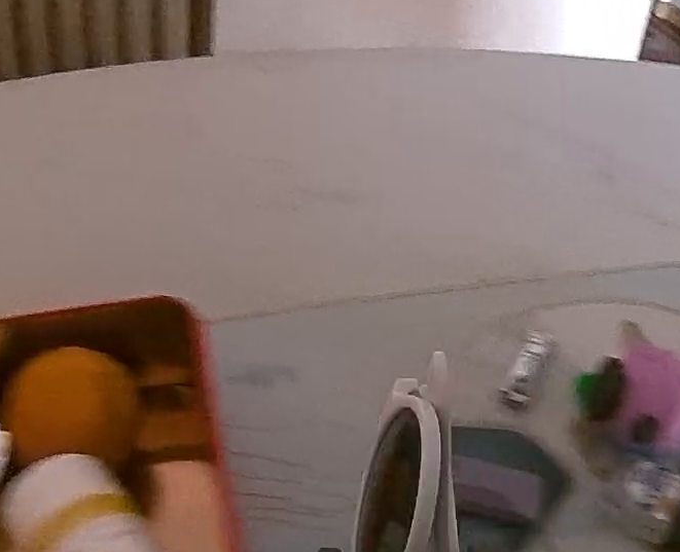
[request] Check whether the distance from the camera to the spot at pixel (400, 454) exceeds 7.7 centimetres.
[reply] yes
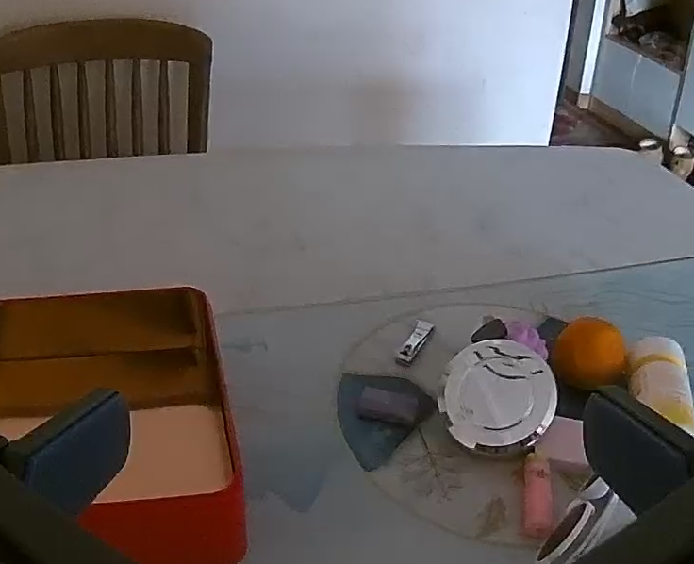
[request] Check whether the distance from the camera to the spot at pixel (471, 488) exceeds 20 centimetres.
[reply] yes
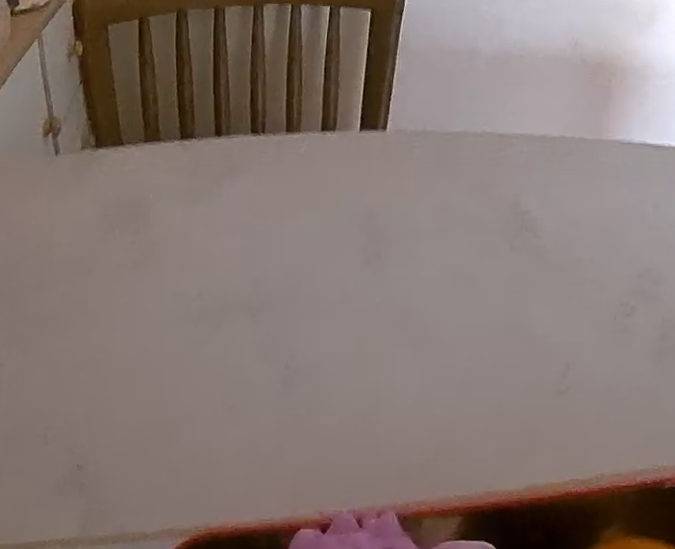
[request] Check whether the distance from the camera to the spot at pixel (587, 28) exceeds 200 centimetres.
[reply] no
